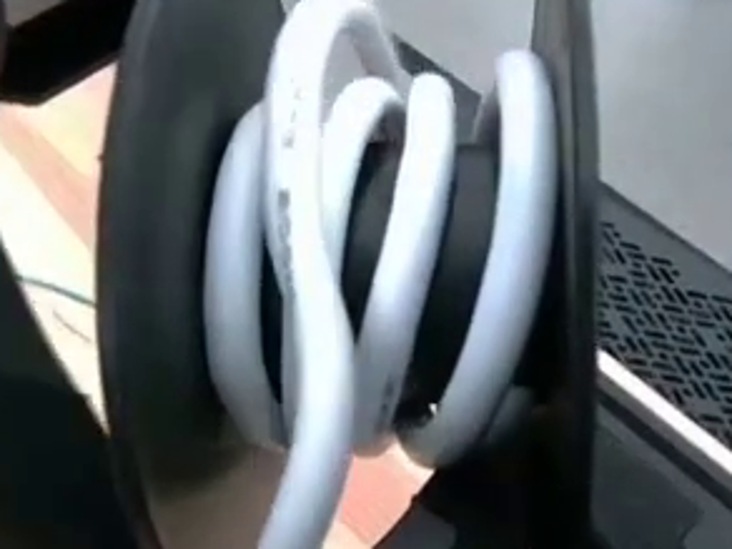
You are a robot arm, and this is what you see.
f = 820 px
As far as I can tell, the point at (216, 294) is 3 inches from the camera.
Measured in 3D, the distance from the point at (239, 477) to the point at (216, 294) is 1 inch.
Relative to the camera, the point at (154, 249) sits at a depth of 3 inches.
Out of the point at (705, 244) and the point at (239, 477), closest to the camera is the point at (239, 477).
In the depth comparison of the point at (452, 277) and the point at (66, 329), the closer one is the point at (452, 277).
As far as I can tell, the point at (41, 399) is 3 inches from the camera.
